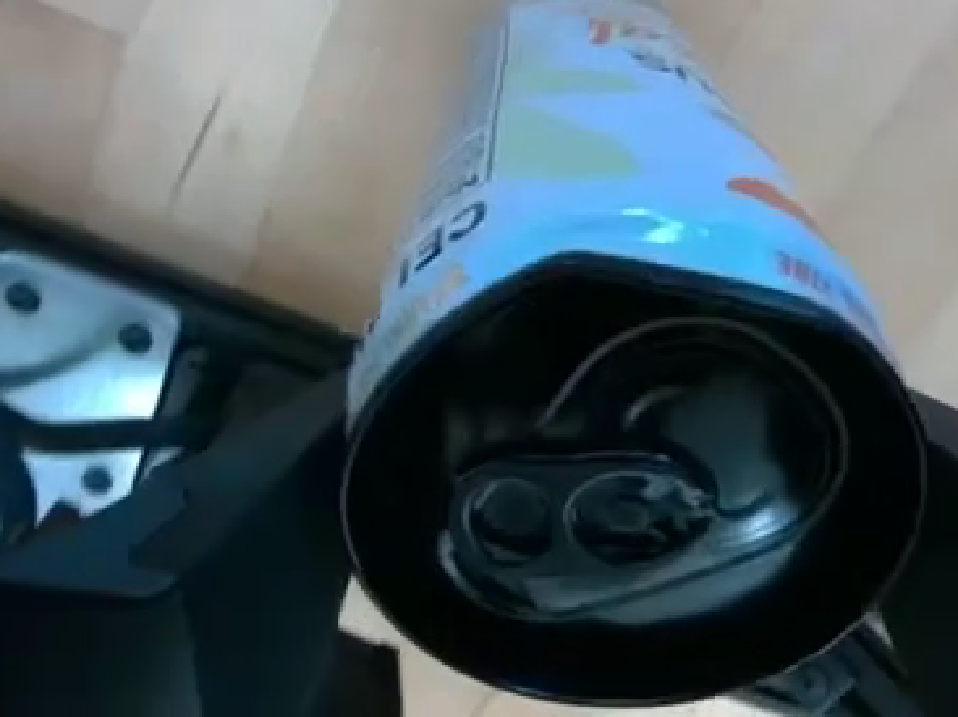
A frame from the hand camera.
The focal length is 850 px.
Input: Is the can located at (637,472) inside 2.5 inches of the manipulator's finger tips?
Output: yes
